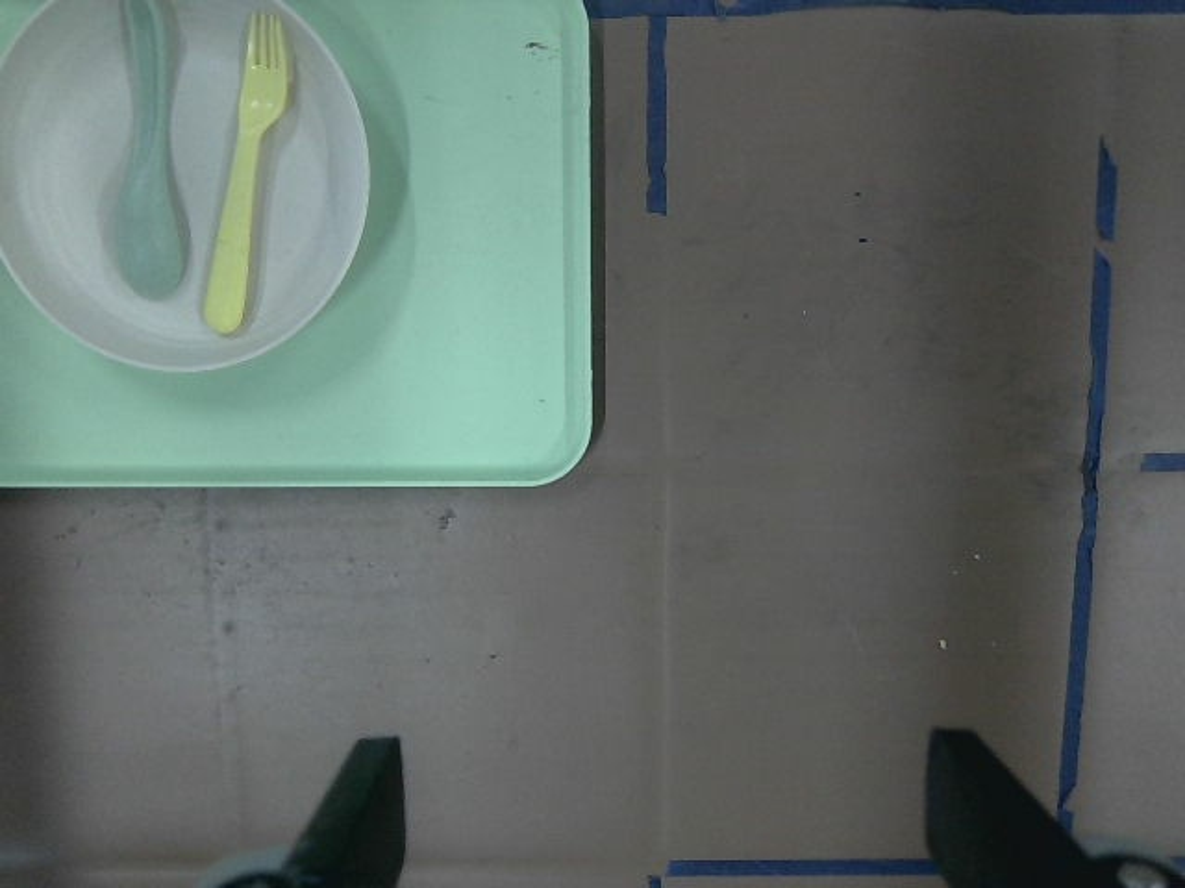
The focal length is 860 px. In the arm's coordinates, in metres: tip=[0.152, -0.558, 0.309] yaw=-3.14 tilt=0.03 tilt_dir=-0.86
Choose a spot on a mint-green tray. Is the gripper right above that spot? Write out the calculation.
Mint-green tray: at (441, 370)
Where the gripper would land: (631, 509)
Offset right in the picture ~ -0.102 m
Offset up in the picture ~ 0.076 m
Picture right, in the arm's axes = (cos(yaw), sin(yaw)) = (cos(-3.14), sin(-3.14)) = (-1.000, -0.002)
Picture up, in the arm's axes = (-sin(yaw), cos(yaw)) = (0.002, -1.000)
Move = offset right * picture right + offset up * picture up = -0.102 * (-1.000, -0.002) + 0.076 * (0.002, -1.000) = (0.102, -0.076) m
New position = tip + move = (0.152, -0.558) + (0.102, -0.076) = (0.254, -0.634) m
Distance to move = sqrt(0.102**2 + (-0.076)**2) = 0.127 m
Lined up (within 0.02 m)? 0.127 >= 0.02, so no
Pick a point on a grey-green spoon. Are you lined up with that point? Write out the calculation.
Grey-green spoon: at (150, 226)
Where the gripper would land: (631, 509)
Offset right in the picture ~ -0.251 m
Offset up in the picture ~ 0.153 m
Picture right, in the arm's axes = (cos(yaw), sin(yaw)) = (cos(-3.14), sin(-3.14)) = (-1.000, -0.002)
Picture up, in the arm's axes = (-sin(yaw), cos(yaw)) = (0.002, -1.000)
Move = offset right * picture right + offset up * picture up = -0.251 * (-1.000, -0.002) + 0.153 * (0.002, -1.000) = (0.251, -0.152) m
New position = tip + move = (0.152, -0.558) + (0.251, -0.152) = (0.403, -0.710) m
Distance to move = sqrt(0.251**2 + (-0.152)**2) = 0.293 m
Lined up (within 0.02 m)? 0.293 >= 0.02, so no
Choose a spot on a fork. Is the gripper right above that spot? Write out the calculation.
Fork: at (265, 69)
Where the gripper would land: (631, 509)
Offset right in the picture ~ -0.184 m
Offset up in the picture ~ 0.230 m
Picture right, in the arm's axes = (cos(yaw), sin(yaw)) = (cos(-3.14), sin(-3.14)) = (-1.000, -0.002)
Picture up, in the arm's axes = (-sin(yaw), cos(yaw)) = (0.002, -1.000)
Move = offset right * picture right + offset up * picture up = -0.184 * (-1.000, -0.002) + 0.230 * (0.002, -1.000) = (0.184, -0.230) m
New position = tip + move = (0.152, -0.558) + (0.184, -0.230) = (0.336, -0.788) m
Distance to move = sqrt(0.184**2 + (-0.230)**2) = 0.295 m
Lined up (within 0.02 m)? 0.295 >= 0.02, so no
